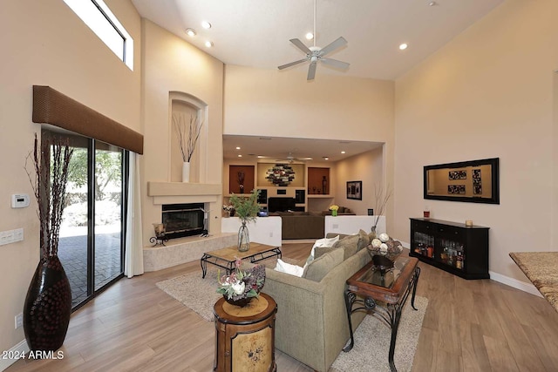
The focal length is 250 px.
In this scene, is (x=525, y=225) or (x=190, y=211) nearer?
(x=525, y=225)

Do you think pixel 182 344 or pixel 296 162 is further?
pixel 296 162

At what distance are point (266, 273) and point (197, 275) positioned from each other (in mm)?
2452

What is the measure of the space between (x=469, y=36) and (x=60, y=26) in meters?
6.62

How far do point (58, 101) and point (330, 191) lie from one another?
10444mm

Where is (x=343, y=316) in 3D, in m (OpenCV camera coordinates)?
(0.62, 1.26, 2.38)

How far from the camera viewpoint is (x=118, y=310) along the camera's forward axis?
3172mm

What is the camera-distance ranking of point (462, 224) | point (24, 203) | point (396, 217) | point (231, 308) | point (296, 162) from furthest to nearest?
point (296, 162), point (396, 217), point (462, 224), point (24, 203), point (231, 308)

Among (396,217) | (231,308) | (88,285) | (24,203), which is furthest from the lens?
(396,217)

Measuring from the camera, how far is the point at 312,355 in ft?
6.91

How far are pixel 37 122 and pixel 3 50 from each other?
607 millimetres

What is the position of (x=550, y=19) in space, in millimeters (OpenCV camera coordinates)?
(4026, -2469, 3654)

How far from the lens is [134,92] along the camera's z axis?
4.42m

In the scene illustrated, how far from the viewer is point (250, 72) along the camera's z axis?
6.39 meters

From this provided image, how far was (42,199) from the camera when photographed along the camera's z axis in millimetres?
2455

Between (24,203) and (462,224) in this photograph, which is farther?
(462,224)

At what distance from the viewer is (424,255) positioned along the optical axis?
538 cm

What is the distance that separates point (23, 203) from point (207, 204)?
3780mm

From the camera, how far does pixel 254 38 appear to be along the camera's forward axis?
514 cm

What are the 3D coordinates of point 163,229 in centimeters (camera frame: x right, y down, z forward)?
(-227, 86, 485)

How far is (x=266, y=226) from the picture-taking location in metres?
6.71

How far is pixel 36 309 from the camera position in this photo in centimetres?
221

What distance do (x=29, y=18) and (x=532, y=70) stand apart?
21.5 ft
